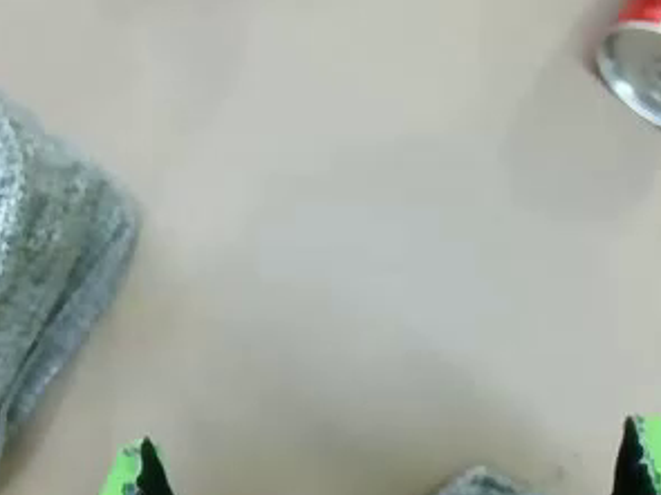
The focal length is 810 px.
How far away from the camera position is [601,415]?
0.255m

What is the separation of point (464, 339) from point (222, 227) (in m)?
0.083

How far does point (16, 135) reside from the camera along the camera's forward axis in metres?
0.148

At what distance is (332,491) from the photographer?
24.5 centimetres

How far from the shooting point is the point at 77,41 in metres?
0.254

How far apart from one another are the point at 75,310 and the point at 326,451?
8.7 cm

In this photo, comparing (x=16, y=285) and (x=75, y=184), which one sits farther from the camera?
(x=75, y=184)

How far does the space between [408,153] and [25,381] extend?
13.8cm

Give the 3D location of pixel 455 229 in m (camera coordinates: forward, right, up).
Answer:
(0.258, 0.040, 0.006)

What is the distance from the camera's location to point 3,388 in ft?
0.637

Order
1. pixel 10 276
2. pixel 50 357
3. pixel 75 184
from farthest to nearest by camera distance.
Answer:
pixel 50 357
pixel 75 184
pixel 10 276

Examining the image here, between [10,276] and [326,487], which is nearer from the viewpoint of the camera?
[10,276]

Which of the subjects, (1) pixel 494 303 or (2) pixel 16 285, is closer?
(2) pixel 16 285

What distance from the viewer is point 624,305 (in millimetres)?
260

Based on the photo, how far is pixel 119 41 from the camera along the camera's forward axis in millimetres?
255

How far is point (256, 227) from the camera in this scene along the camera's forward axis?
0.252m

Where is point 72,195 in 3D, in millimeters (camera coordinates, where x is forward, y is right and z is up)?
(186, -61, 12)

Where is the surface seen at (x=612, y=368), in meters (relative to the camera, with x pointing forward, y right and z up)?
(0.257, 0.093, -0.040)

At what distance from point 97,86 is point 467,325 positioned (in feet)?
0.461

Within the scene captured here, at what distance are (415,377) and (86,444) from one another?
105 mm

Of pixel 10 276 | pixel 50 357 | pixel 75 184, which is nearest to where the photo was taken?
pixel 10 276

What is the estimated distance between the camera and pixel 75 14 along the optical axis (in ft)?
0.836

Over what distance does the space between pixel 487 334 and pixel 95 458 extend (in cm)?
12.9
